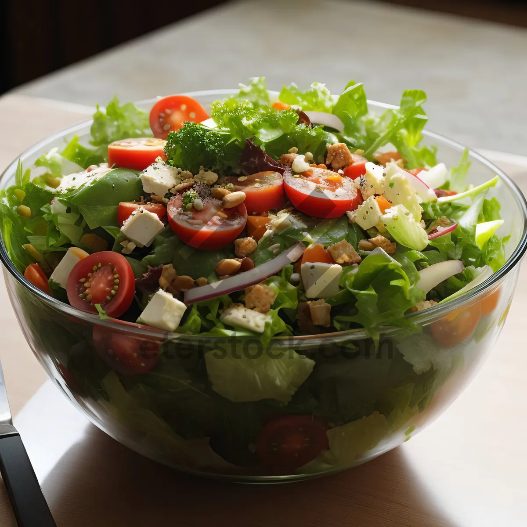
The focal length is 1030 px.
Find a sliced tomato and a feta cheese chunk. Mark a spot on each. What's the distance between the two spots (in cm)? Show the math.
Sliced tomato: pixel (206, 223), depth ~ 42.7 cm
Feta cheese chunk: pixel (83, 177), depth ~ 47.0 cm
Difference in the image plane ~ 6.3 cm
Depth difference = 47.0 - 42.7 = 4.3 cm
Total distance = sqrt(difference in the image plane**2 + depth difference**2) = sqrt(6.3**2 + 4.3**2) = 7.6 cm
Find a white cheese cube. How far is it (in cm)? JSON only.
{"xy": [244, 318], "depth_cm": 39.4}
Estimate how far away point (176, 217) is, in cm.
43.1
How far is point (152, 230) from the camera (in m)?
0.431
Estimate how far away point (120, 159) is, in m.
0.479
